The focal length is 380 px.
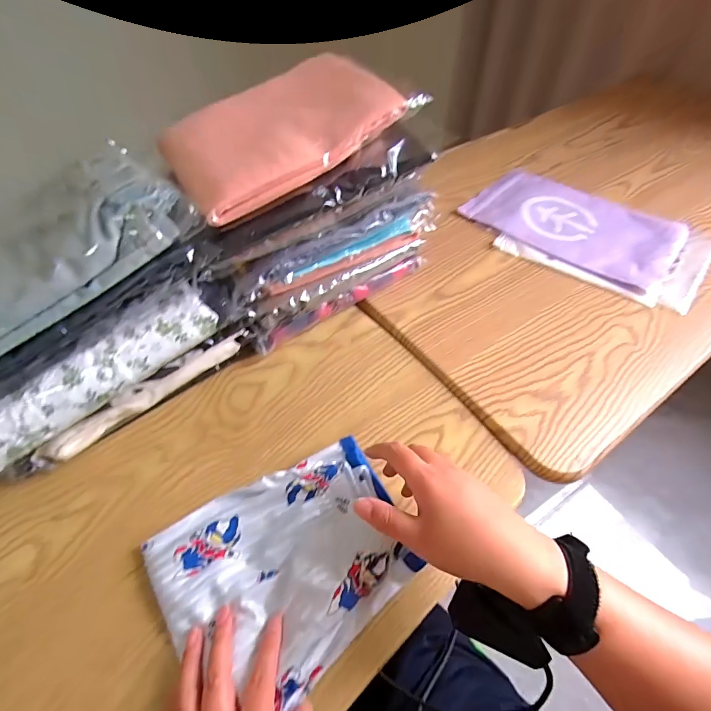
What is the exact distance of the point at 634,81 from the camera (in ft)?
3.635

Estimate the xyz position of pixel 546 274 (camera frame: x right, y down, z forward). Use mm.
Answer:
(278, -117, 557)

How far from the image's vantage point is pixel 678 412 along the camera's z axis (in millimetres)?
1260

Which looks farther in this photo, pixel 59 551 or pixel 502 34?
pixel 502 34

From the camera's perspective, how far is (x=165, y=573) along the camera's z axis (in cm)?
32.2

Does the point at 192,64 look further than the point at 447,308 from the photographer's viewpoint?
Yes

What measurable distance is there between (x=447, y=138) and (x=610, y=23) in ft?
2.216

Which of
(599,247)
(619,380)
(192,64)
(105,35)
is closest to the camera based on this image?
(619,380)

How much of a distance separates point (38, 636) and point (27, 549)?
0.076 m

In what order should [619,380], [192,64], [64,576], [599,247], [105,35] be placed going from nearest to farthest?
[64,576]
[619,380]
[599,247]
[105,35]
[192,64]

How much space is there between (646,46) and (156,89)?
138.0cm

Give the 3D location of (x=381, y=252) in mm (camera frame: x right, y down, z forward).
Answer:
(35, -136, 506)

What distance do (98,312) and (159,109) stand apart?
1.134 metres

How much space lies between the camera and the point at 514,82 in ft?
4.333

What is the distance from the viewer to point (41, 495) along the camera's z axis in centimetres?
37.7

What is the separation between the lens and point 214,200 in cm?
34.9

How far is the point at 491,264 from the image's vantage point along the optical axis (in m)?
0.576

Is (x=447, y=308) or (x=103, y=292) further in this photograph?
(x=447, y=308)

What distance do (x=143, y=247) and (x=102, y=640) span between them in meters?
0.321

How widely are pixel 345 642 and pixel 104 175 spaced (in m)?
0.453

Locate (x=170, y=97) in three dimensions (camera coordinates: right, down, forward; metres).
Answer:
(-0.561, -0.780, 1.158)

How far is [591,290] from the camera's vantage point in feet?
1.765

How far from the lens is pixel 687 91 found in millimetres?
1050
